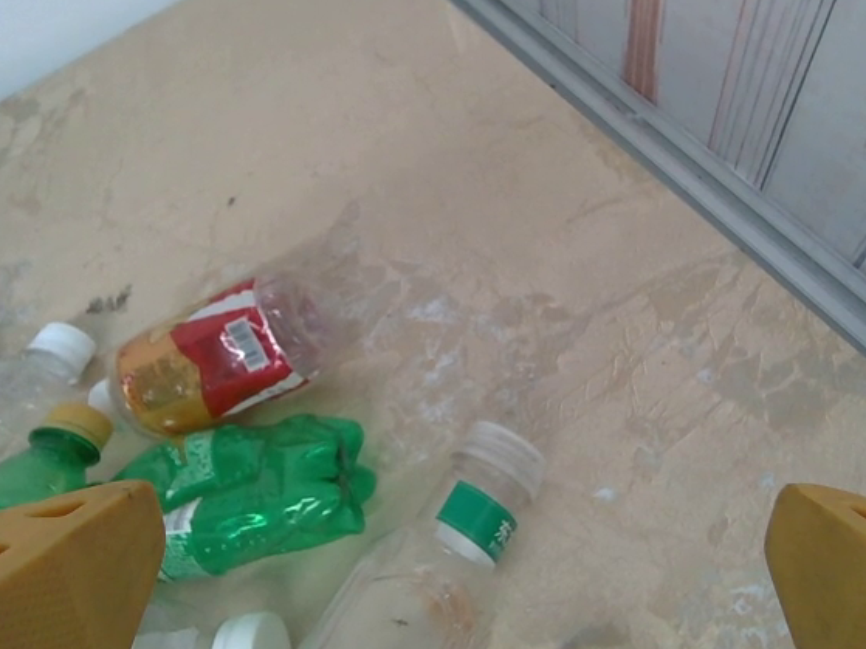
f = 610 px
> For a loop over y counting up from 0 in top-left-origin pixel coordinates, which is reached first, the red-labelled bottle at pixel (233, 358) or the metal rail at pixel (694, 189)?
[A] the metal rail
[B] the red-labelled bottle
A
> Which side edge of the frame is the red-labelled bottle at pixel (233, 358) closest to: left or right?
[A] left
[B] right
A
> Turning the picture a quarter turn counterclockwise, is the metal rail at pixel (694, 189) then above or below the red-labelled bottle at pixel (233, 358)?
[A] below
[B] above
B
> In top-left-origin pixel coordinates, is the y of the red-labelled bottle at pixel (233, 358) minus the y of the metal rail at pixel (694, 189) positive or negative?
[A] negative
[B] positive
B
